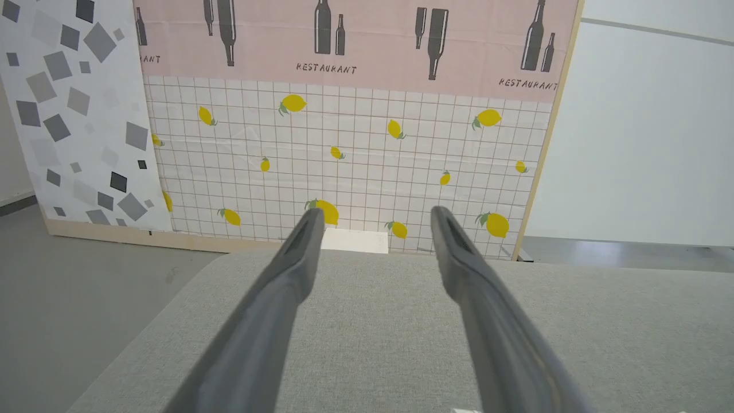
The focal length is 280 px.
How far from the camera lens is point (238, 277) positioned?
0.407 metres

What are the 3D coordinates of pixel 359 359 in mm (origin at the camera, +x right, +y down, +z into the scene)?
(-5, 162, 276)

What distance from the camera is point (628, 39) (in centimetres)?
90.3

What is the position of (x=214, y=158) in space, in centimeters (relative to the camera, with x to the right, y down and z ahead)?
(-49.0, -12.2, 91.8)

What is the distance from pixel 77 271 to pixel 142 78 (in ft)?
2.283

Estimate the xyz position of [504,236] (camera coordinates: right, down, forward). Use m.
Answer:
(0.483, 0.141, 0.966)

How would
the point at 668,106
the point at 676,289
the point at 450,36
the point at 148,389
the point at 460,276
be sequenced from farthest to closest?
the point at 668,106 > the point at 450,36 > the point at 676,289 > the point at 148,389 > the point at 460,276

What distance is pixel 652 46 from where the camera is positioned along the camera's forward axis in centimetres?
90.3

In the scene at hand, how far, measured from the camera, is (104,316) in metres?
0.761

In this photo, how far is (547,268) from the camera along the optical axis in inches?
17.72

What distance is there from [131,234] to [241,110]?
2.251ft

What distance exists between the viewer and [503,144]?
860 mm

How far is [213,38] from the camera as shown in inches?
30.97

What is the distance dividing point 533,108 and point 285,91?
733mm

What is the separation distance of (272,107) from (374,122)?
1.026 feet

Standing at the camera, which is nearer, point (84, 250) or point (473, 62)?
point (473, 62)

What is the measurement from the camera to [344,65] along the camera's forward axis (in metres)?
0.802

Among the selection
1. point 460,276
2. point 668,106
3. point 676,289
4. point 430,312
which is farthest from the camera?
point 668,106

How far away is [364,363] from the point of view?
27.1 cm

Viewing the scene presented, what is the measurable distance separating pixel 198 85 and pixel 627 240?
5.671 ft

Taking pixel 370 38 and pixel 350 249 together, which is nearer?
pixel 370 38

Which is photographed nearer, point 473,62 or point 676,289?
point 676,289

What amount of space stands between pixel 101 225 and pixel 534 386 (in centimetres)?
143.6
